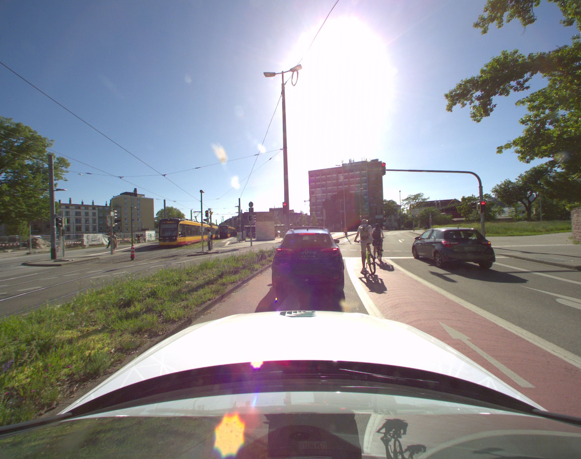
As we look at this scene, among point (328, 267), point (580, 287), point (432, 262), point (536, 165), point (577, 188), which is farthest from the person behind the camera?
point (536, 165)

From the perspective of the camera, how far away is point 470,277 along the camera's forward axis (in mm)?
6487

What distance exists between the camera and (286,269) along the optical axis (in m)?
5.08

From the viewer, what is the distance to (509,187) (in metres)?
42.3

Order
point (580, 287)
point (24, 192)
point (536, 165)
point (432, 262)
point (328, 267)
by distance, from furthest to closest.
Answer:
point (24, 192) > point (536, 165) > point (432, 262) > point (580, 287) > point (328, 267)

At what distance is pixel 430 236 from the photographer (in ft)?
29.8

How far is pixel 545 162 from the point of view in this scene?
12.1 m

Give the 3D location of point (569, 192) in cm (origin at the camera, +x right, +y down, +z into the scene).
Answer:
(1506, -192, 1192)

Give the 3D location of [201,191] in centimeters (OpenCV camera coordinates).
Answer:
(-697, -275, 1634)

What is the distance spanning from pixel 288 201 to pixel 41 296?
11.4 meters

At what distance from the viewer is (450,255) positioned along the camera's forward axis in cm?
770

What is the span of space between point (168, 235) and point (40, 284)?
1783cm

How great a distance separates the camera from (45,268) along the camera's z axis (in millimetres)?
11561

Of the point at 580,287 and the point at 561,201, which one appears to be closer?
the point at 580,287

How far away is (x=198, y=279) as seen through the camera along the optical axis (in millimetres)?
6212

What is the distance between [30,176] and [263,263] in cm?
4814

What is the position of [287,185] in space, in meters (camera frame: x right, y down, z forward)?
(-0.46, -2.81, 14.59)

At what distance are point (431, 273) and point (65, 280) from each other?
12877mm

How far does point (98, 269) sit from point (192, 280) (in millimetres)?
7837

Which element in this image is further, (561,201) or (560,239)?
(560,239)

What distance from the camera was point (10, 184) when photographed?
117 feet

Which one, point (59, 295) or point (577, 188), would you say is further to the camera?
point (577, 188)

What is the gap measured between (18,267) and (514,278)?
74.2 ft
